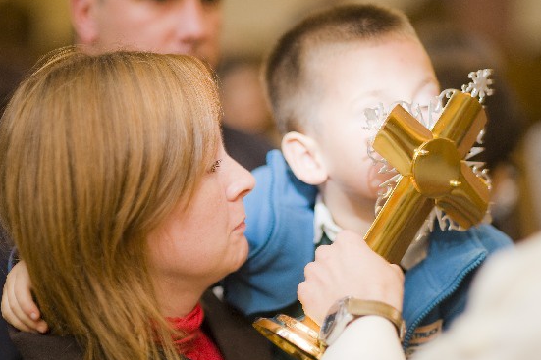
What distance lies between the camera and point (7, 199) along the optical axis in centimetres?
110

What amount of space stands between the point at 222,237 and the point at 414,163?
0.32 meters

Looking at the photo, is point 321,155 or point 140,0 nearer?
point 321,155

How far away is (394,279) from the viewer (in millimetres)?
1045

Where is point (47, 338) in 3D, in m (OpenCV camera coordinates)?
(-0.34, 0.24, 1.12)

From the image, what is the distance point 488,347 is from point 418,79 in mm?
764

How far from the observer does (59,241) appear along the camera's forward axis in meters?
1.07

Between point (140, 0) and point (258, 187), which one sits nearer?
point (258, 187)

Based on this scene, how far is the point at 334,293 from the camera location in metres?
1.05

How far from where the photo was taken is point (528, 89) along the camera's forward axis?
5078 mm

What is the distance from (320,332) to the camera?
3.26 ft

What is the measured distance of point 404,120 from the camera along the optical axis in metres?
1.09

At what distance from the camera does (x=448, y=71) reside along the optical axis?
1897 mm

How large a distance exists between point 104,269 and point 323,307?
0.33 metres

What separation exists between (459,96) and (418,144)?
0.11m

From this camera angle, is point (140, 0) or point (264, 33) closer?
point (140, 0)

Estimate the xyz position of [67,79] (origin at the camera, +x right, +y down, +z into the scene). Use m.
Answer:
(-0.30, -0.15, 1.11)

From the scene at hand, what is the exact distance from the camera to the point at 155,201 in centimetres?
109

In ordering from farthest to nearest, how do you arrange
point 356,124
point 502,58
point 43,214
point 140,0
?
1. point 502,58
2. point 140,0
3. point 356,124
4. point 43,214

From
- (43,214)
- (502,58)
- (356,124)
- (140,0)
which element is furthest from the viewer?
(502,58)

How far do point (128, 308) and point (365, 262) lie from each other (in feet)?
1.18

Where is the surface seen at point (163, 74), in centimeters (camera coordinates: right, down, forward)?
(-16, -16, 113)

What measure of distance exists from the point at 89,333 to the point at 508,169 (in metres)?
1.43
